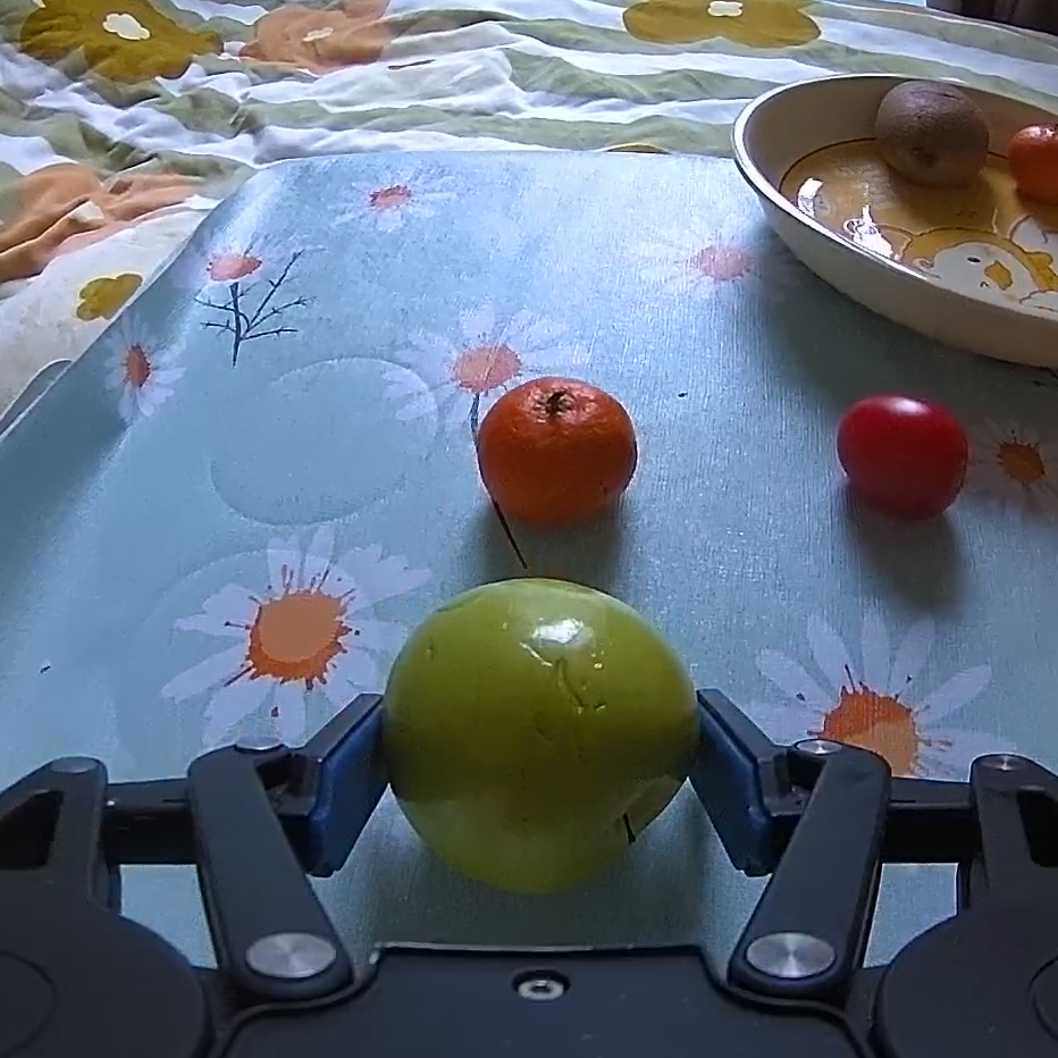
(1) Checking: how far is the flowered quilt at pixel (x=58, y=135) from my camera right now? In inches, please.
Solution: 33.4in.
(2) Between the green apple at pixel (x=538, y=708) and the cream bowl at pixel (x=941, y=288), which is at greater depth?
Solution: The cream bowl.
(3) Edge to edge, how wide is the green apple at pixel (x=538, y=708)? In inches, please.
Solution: 1.8in.
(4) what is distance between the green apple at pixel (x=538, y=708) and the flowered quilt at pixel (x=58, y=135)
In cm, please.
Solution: 107.0cm.
